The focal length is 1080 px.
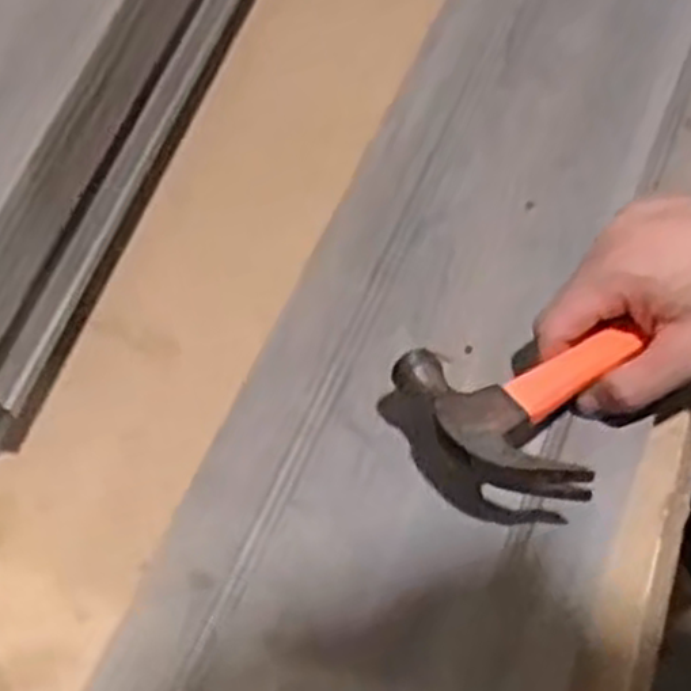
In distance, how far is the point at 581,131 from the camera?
0.626 meters

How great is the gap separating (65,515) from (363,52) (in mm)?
336

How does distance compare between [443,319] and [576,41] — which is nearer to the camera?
[443,319]

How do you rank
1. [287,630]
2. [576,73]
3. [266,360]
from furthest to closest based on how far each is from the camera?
[576,73]
[266,360]
[287,630]

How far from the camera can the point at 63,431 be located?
56.0cm

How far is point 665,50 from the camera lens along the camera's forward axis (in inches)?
25.80

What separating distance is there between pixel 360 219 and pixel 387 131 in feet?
0.203

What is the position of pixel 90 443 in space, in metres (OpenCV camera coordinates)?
(-0.133, 0.051, 0.558)

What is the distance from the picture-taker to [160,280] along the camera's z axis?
1.988 ft

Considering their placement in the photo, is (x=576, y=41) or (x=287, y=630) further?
(x=576, y=41)

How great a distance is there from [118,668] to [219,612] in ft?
0.166

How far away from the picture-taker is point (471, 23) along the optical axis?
0.660 m

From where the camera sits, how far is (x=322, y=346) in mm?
551

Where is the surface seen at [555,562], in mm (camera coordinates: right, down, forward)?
(97, 100, 496)

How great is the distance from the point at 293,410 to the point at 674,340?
0.183 metres

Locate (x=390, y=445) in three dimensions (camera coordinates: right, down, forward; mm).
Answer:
(22, 50, 533)

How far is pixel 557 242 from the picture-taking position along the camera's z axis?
1.936ft

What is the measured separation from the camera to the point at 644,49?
2.160 ft

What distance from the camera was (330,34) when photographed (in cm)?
66.8

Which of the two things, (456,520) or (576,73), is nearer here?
(456,520)

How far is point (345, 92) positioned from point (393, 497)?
0.273 meters

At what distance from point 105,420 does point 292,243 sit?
0.156 metres

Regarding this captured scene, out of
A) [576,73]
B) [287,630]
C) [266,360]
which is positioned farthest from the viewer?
[576,73]
